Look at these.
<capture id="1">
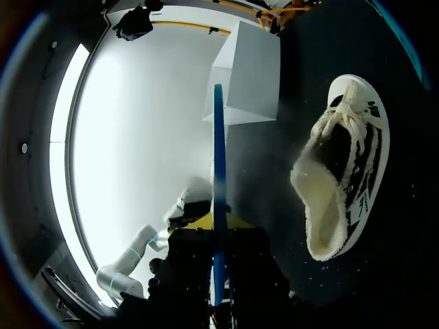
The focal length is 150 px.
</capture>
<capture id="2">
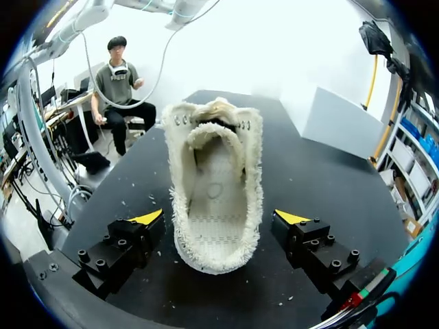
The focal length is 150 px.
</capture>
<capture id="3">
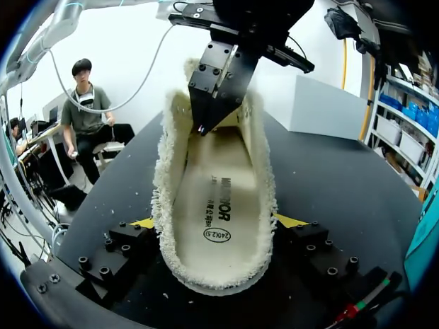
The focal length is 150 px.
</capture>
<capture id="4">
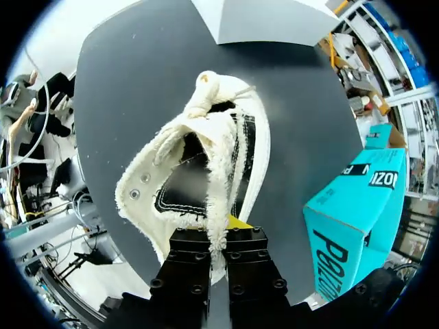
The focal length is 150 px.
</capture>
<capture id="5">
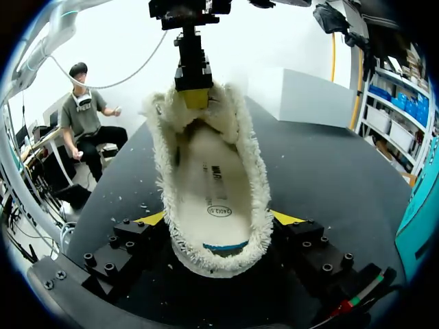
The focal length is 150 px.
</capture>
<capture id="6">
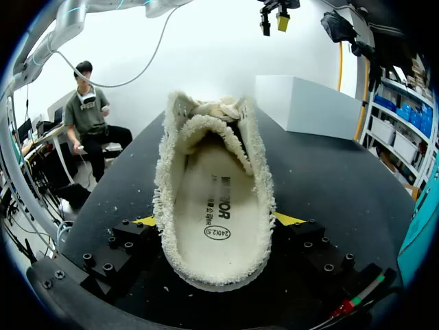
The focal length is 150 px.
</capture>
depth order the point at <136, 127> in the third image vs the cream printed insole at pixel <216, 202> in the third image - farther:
the point at <136, 127> in the third image
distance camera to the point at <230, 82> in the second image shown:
1372mm
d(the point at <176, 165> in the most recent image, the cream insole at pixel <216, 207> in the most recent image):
45mm
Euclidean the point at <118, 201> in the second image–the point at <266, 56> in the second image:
1609mm
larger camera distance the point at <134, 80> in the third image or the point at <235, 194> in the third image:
the point at <134, 80> in the third image
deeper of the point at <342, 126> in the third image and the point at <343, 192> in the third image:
the point at <342, 126> in the third image
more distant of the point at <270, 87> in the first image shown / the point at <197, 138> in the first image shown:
the point at <197, 138> in the first image shown
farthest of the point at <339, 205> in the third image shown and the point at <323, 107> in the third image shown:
the point at <323, 107> in the third image shown
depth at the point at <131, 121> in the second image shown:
1688mm
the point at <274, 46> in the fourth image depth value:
234mm
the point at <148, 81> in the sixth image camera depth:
1236mm
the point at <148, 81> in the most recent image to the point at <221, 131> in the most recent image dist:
1596mm
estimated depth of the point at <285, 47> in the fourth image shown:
237mm
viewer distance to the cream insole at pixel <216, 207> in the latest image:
108mm
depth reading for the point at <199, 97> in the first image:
1191mm
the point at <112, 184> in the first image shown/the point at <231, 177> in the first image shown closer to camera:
the point at <231, 177> in the first image shown
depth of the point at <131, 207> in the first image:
1111mm
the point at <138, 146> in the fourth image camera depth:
215mm
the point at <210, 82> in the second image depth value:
1399mm
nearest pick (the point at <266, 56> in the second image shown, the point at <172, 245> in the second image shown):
the point at <172, 245> in the second image shown
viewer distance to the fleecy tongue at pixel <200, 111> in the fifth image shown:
126mm
